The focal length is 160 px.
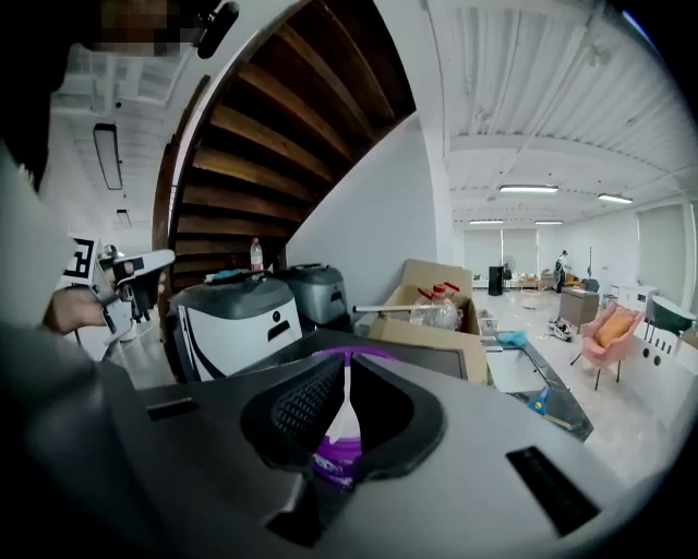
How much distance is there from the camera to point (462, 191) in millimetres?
2950

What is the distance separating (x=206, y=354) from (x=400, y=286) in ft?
4.030

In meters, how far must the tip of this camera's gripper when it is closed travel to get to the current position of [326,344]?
0.522

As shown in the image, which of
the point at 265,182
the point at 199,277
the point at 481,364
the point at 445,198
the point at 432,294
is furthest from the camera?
the point at 445,198

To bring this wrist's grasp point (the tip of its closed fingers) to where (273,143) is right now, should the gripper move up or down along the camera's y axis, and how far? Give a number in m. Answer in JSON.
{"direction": "up", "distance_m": 0.915}

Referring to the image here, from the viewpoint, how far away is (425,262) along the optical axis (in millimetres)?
1313

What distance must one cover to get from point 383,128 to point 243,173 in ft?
4.105

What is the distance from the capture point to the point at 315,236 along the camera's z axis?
68.51 inches

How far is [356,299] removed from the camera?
65.25 inches

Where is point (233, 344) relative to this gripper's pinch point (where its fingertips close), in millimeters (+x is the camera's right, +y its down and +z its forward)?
(-430, 213, 418)

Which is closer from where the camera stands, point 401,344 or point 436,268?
point 401,344

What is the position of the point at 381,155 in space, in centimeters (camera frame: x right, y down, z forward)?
(29.5, -109.4, 131.7)

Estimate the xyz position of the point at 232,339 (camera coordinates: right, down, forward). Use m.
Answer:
(-0.437, 0.243, 0.523)

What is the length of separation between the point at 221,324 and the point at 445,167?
2761 millimetres

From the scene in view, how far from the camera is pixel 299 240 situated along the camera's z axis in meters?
1.843

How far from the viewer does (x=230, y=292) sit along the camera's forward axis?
57.3cm

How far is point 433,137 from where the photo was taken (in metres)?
1.257

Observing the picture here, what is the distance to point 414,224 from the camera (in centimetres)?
133.0

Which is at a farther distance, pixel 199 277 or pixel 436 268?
pixel 199 277

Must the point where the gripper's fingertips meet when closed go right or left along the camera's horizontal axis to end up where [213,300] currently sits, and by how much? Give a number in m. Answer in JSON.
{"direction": "left", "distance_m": 0.515}

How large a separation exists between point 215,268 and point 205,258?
0.493ft

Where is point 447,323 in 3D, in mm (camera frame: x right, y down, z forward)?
(477, 239, 714)

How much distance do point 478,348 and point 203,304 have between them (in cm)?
113.5

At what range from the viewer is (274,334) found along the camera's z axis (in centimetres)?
67.3

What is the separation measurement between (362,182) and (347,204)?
0.831ft

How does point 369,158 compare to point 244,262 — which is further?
point 244,262

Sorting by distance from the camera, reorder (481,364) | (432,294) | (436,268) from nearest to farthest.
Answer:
(481,364)
(432,294)
(436,268)
